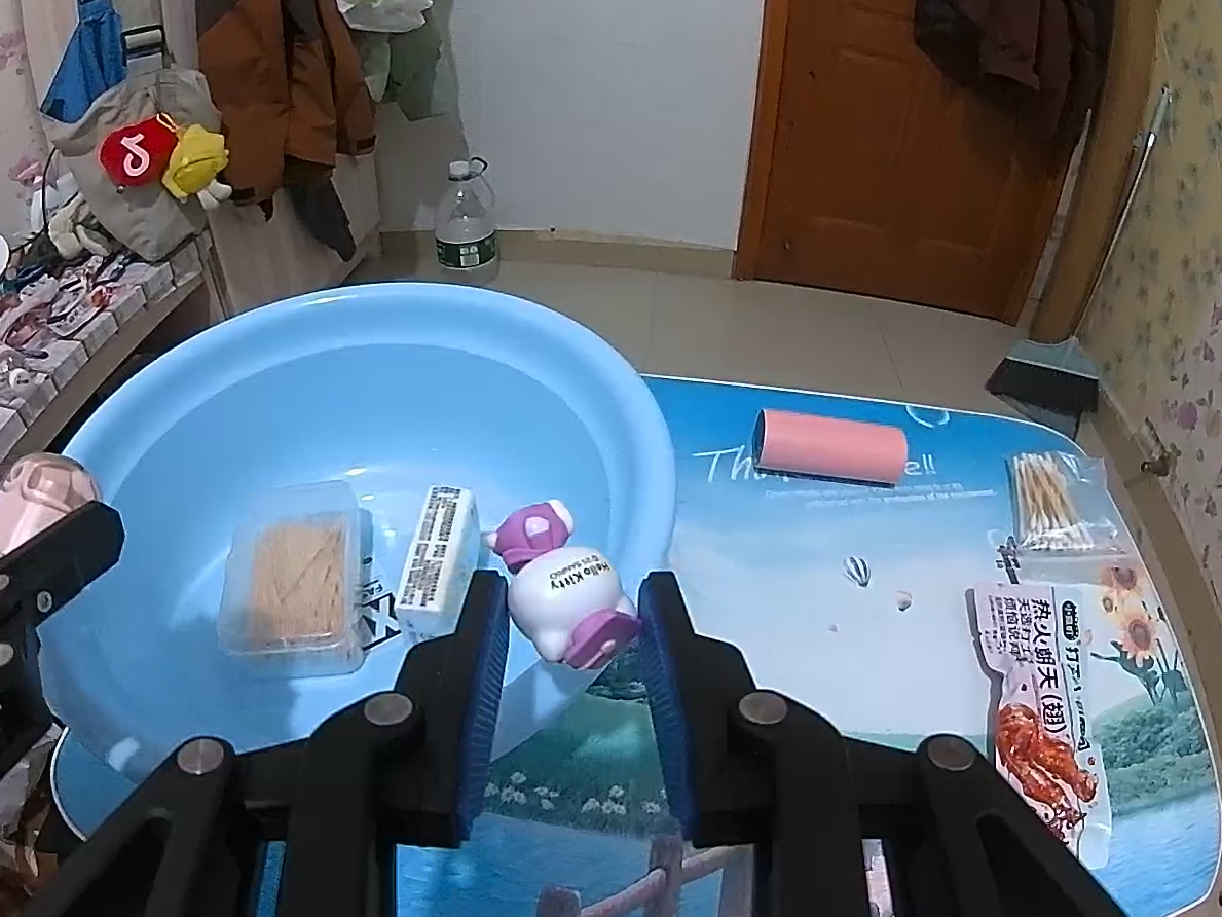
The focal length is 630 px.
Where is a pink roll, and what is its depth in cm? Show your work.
Location: (826, 444)
Edge pixels: (826, 481), (833, 417)
Apparent size = √((833 - 826)² + (481 - 417)²) = 64 px
True size ≈ 3.5 cm
Depth = focal length × true size / apparent size = 630 × 3.5 / 64 = 34.5 cm
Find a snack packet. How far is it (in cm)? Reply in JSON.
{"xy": [1042, 706], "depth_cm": 20.8}
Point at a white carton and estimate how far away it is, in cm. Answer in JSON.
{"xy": [438, 562], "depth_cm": 23.1}
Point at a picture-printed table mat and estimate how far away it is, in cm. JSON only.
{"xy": [857, 542], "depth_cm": 30.0}
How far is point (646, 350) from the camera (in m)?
1.386
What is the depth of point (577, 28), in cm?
126.8
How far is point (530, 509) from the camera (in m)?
0.129
